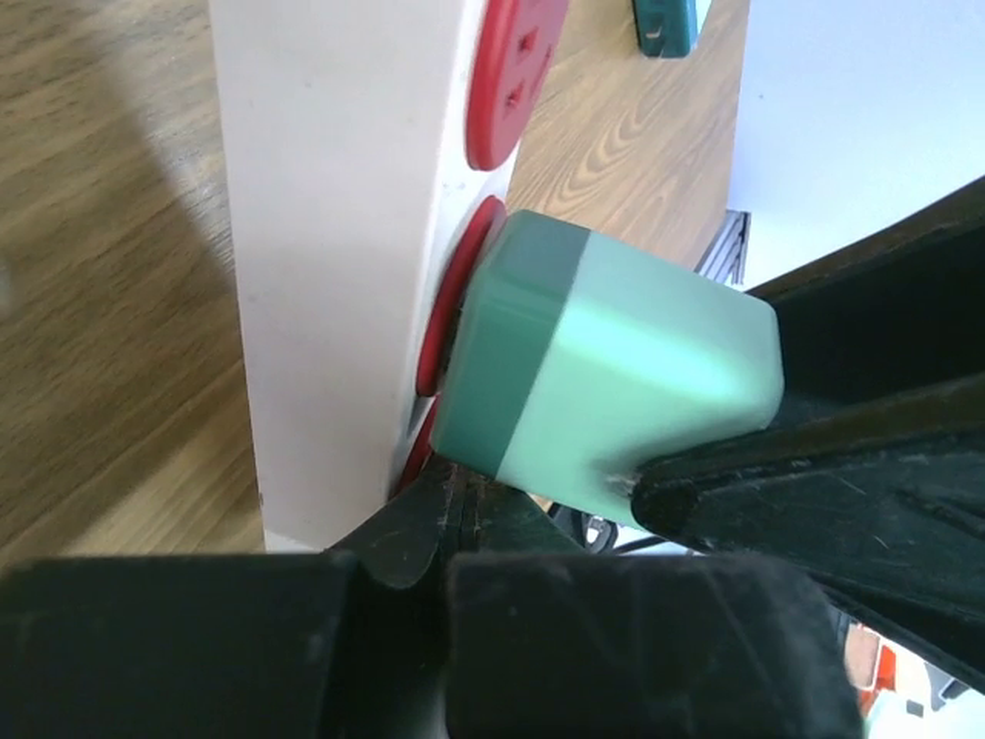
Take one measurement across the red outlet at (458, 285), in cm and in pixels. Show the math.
Actual span ≈ 3.3 cm
Edges: (417, 391), (493, 197)
Span in pixels = sqrt((493 - 417)^2 + (391 - 197)^2) = 208 px
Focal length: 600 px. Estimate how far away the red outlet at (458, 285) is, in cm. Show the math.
Depth = focal length * actual span / span in pixels = 600 * 3.3 / 208 = 9.5 cm
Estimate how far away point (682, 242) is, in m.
0.496
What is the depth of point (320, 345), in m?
0.093
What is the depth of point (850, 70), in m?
0.507
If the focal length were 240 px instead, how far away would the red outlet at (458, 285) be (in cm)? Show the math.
Depth = focal length * actual span / span in pixels = 240 * 3.3 / 208 = 3.8 cm
